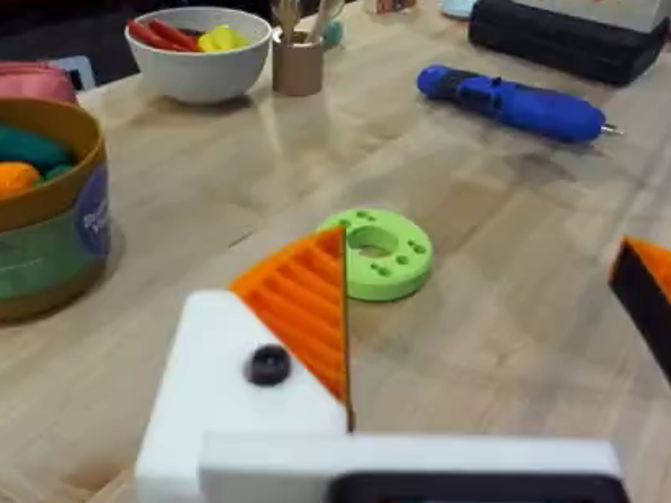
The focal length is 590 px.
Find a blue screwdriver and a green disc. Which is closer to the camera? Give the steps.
Blue screwdriver: pixel (551, 113), depth ≈ 60.6 cm
Green disc: pixel (387, 242), depth ≈ 45.0 cm
Compare the depths: 45.0 < 60.6
Answer: green disc
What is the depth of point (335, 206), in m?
0.505
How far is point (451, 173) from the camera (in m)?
0.561
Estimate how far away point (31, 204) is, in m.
0.331
